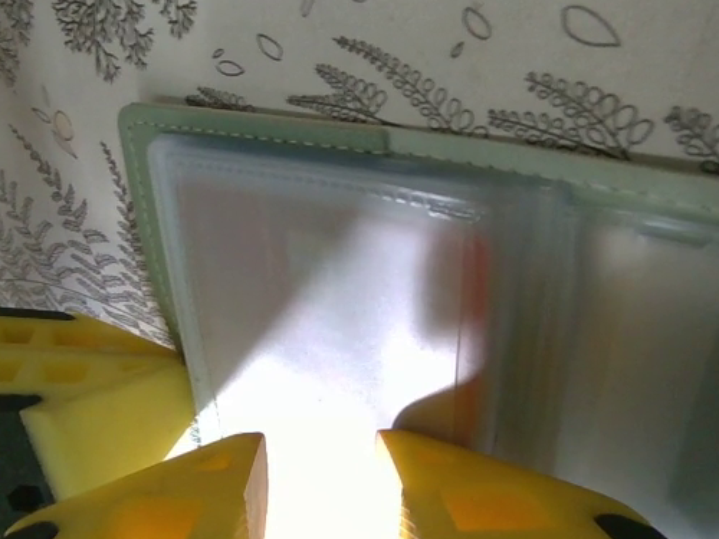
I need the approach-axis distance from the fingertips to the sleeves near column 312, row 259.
0.8 cm.
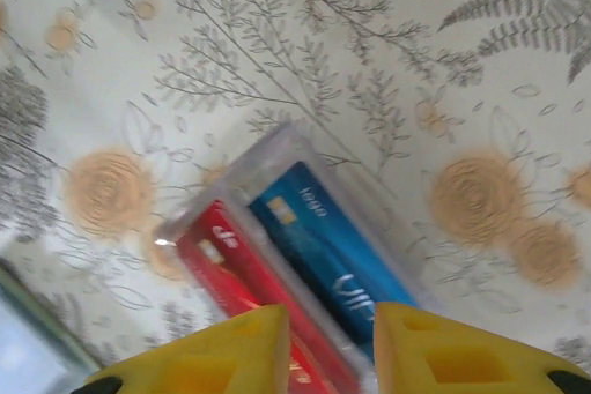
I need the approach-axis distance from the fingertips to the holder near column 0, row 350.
7.4 cm.
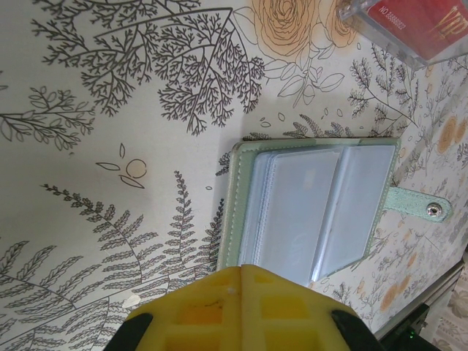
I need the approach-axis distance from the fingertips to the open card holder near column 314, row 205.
6.8 cm.
